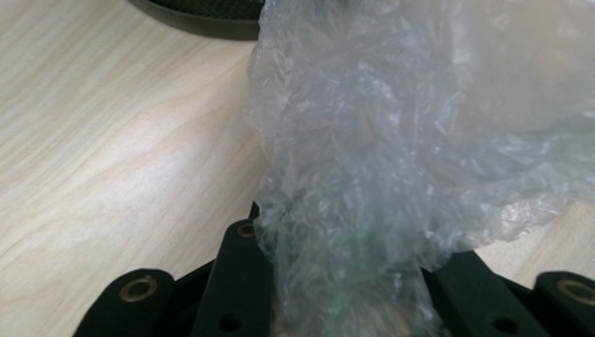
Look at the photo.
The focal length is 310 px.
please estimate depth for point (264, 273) 0.065 m
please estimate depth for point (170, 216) 0.125 m
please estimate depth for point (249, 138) 0.133 m
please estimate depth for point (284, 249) 0.071 m
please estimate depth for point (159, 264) 0.121 m
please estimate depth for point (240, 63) 0.141 m
